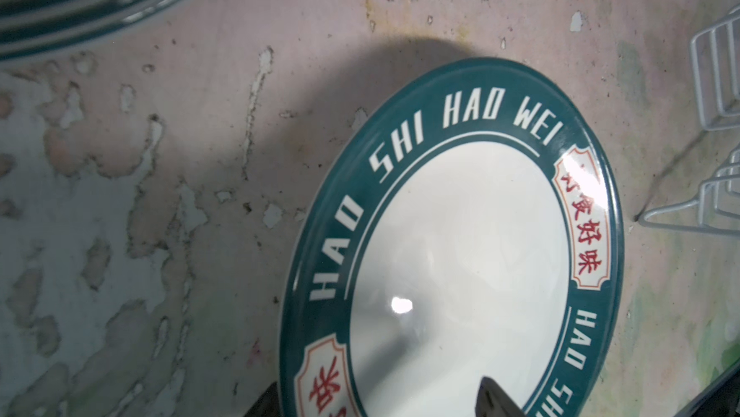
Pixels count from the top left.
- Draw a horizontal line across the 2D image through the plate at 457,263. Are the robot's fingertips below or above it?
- In the 2D image, the robot's fingertips are below the plate at 457,263.
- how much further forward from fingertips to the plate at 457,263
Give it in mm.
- About 46 mm, forward only.
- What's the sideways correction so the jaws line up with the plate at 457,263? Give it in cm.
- Should be 3.6 cm to the right.
